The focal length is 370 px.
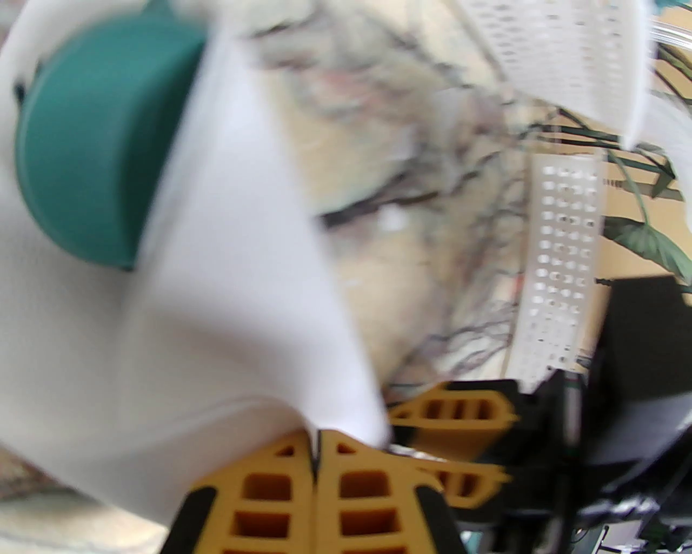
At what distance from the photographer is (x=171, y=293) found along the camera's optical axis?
69 mm

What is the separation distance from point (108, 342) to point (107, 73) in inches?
2.06

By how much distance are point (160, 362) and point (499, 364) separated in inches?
14.22

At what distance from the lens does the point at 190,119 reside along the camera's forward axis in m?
0.065

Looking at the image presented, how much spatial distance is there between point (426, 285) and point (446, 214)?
1.44 inches

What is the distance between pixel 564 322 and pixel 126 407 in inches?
14.92

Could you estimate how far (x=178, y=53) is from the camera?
60 mm

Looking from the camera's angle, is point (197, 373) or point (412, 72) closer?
point (197, 373)

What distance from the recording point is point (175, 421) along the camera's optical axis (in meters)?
0.070

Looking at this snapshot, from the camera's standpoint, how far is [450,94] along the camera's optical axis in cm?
15.7

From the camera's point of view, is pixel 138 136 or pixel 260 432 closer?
pixel 138 136

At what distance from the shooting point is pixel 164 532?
0.271 feet

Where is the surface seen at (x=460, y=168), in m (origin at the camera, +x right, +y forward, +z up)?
(0.077, 0.174, 0.051)

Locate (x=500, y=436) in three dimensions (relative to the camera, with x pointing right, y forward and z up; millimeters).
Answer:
(79, 124, -72)

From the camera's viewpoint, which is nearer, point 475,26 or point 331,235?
point 331,235

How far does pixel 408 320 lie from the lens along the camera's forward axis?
161mm

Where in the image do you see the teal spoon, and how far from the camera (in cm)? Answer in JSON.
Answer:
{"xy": [102, 146], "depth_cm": 5.4}

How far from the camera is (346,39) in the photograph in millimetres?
101
